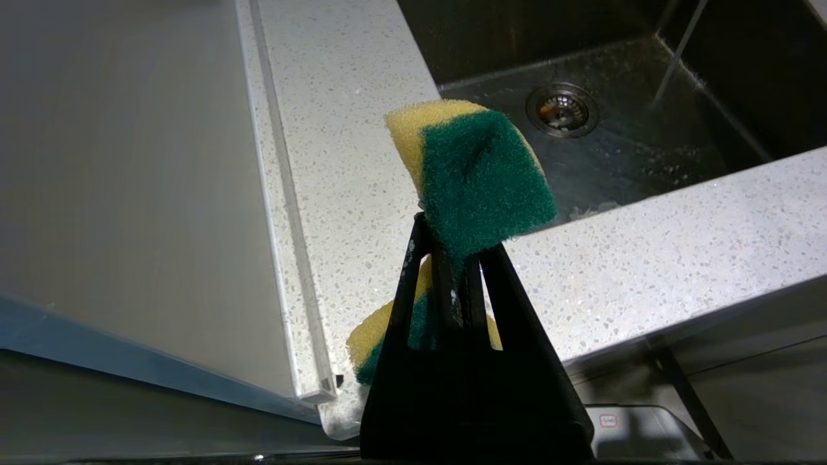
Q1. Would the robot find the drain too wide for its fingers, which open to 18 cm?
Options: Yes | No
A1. No

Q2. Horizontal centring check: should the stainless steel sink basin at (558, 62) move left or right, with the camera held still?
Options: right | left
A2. left

